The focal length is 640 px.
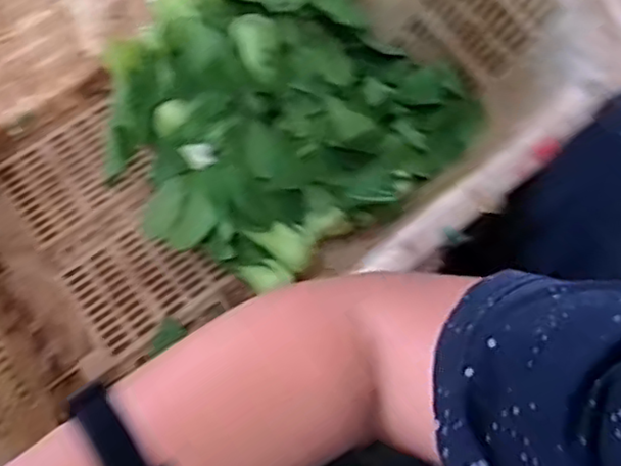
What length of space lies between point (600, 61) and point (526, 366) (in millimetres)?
443

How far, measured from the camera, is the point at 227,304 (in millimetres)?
800

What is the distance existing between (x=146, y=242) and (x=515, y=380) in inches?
23.91

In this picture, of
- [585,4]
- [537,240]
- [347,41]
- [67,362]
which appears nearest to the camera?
[537,240]

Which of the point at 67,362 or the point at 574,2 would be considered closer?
the point at 574,2

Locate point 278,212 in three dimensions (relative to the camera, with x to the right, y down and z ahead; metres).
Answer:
(-0.043, -0.028, 0.803)

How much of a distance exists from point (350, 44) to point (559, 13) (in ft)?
0.855

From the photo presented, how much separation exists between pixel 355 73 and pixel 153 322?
40.3cm

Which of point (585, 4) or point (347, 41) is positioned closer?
point (585, 4)

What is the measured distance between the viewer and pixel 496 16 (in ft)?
2.327

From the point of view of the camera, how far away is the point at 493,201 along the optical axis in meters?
0.526

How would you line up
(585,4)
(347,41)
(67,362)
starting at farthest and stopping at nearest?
(347,41)
(67,362)
(585,4)

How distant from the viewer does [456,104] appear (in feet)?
2.669

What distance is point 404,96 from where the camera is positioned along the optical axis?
0.843 metres

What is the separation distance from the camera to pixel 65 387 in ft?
2.418

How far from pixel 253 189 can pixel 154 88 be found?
0.576 ft

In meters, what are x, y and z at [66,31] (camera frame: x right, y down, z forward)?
(-0.296, -0.246, 0.721)

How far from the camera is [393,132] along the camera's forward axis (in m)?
0.829

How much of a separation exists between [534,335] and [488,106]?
0.576 metres

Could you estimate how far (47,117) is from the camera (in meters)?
0.804

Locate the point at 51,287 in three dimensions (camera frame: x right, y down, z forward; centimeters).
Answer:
(-31.9, 7.0, 76.4)

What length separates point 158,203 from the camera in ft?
2.509

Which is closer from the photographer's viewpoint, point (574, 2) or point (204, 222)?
point (574, 2)
